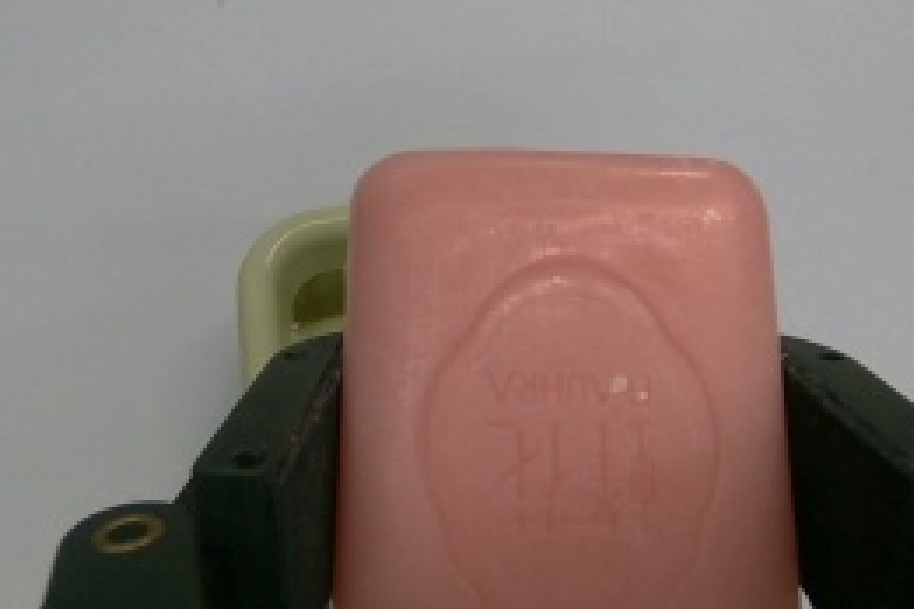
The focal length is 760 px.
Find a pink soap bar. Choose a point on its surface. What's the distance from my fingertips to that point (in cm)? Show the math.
Where the fingertips would meet: at (537, 397), depth ~ 11.4 cm
Pink soap bar: at (569, 561), depth ~ 6.9 cm
Ahead = object depth - fingertip depth = 6.9 - 11.4 = -4.5 cm
Right of the fingertips ~ -0.1 cm
Down from the fingertips ~ 1.2 cm
Distance = sqrt(ahead**2 + right**2 + down**2) = sqrt((-4.5)**2 + (-0.1)**2 + 1.2**2) = 4.7 cm
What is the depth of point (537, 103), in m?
0.236
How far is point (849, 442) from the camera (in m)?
0.072
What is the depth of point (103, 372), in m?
0.187
